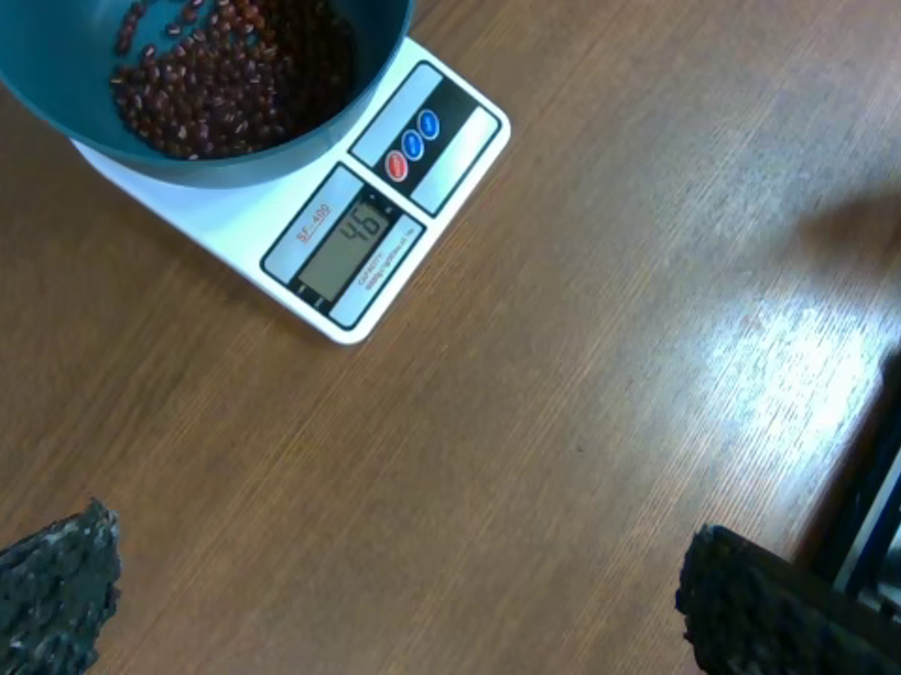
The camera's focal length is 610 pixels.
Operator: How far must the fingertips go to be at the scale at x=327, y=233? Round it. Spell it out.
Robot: twenty-three centimetres
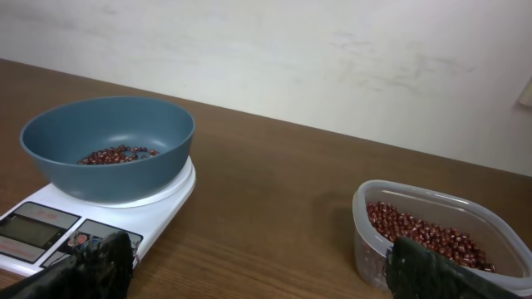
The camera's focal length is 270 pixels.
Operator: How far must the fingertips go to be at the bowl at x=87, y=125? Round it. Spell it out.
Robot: thirty-four centimetres
